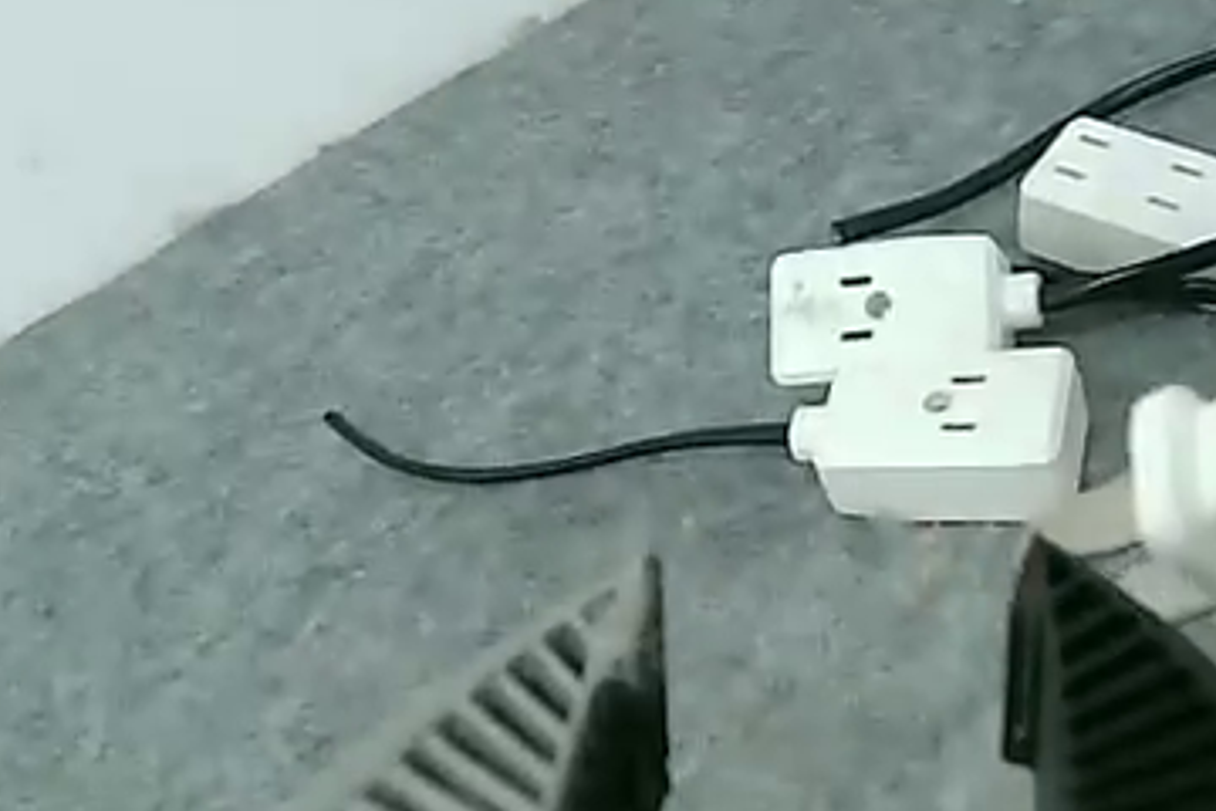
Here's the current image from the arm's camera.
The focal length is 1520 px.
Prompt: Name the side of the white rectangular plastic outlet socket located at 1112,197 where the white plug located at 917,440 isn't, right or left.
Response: right

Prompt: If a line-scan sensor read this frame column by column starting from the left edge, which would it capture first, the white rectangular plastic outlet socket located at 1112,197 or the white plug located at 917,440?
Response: the white plug

